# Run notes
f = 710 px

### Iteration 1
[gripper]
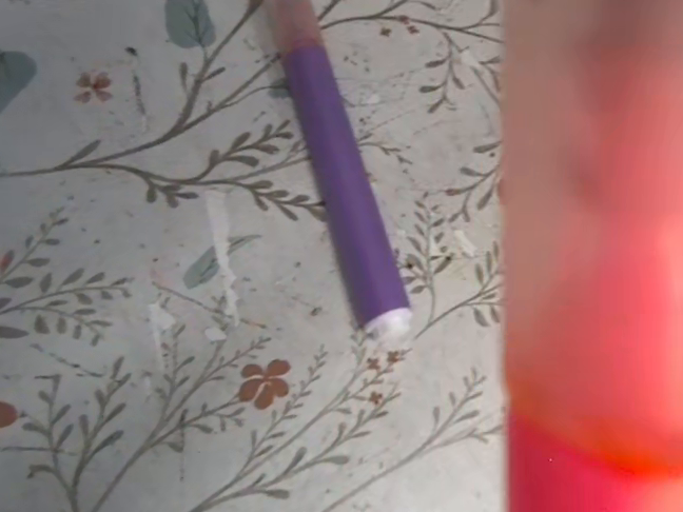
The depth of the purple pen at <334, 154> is 248 mm.

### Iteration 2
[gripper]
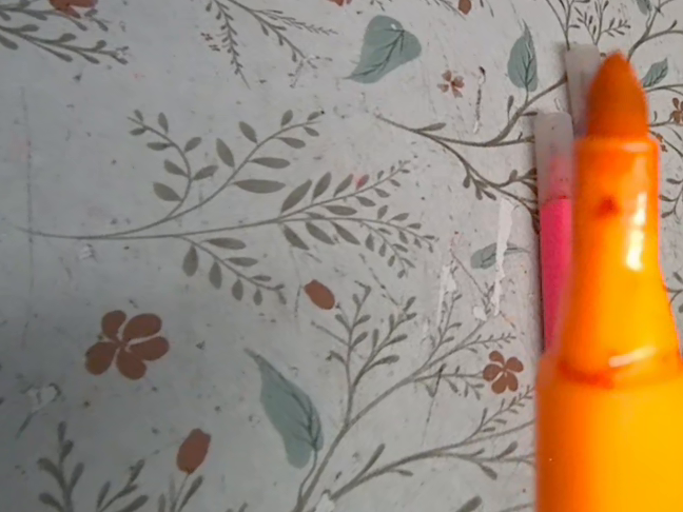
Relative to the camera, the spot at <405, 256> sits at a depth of 236 mm.
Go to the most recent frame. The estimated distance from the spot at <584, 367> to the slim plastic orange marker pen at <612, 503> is 11 mm.
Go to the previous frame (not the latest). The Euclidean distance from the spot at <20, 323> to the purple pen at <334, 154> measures 92 mm.
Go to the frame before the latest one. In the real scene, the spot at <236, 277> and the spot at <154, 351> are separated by 28 mm, point to point.
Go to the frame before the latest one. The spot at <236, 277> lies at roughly 244 mm from the camera.
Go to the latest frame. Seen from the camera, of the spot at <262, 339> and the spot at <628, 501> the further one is the spot at <262, 339>.
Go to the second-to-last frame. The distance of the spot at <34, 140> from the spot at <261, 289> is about 75 mm.
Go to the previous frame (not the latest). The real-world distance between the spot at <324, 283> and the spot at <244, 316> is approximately 25 mm.
